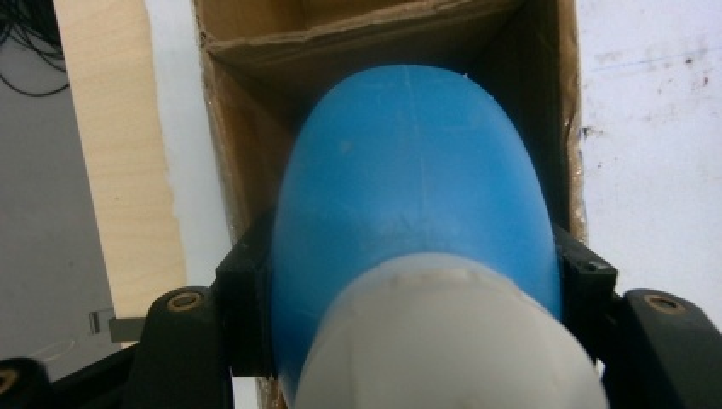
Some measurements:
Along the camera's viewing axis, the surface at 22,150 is 1.055 metres out.
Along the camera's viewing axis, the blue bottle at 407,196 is 0.071 metres out.
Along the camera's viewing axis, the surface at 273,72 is 0.124 metres out.
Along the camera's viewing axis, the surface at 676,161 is 0.247 metres out.
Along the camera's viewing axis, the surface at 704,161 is 0.245 metres out.
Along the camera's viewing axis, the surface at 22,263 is 1.081 metres out.
